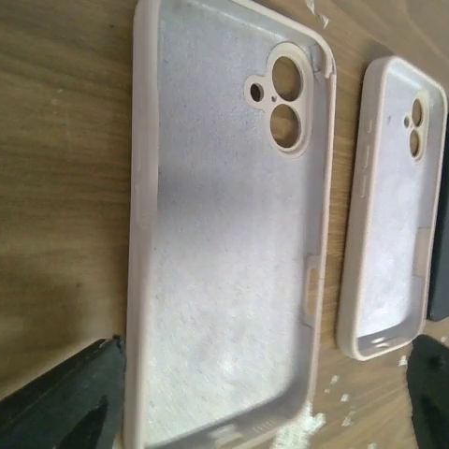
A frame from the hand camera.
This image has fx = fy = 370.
To reach the white case at pixel (396,184), how far do I go left or right, up or down, forward or back?
[1] left 2.9 inches, up 0.3 inches, forward 4.8 inches [2] right 2.9 inches, up 0.3 inches, forward 4.8 inches
2

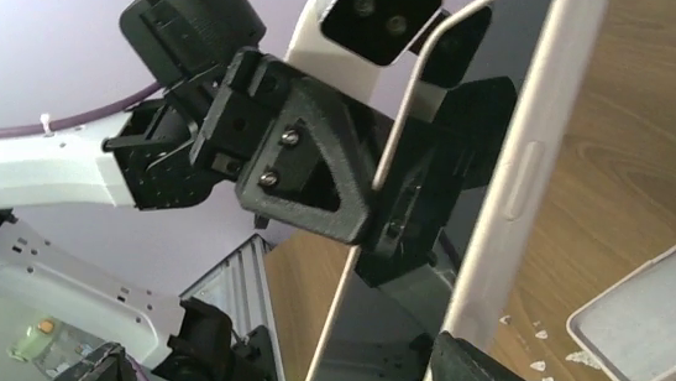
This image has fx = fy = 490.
To reach the white case at pixel (570,31), how far do I go left or right, up or down, forward or back?
[1] right 2.4 inches, up 2.3 inches, forward 1.5 inches [2] left 2.4 inches, down 2.3 inches, forward 1.5 inches [3] left 2.4 inches, up 2.3 inches, forward 1.5 inches [4] right 2.4 inches, down 2.3 inches, forward 1.5 inches
1

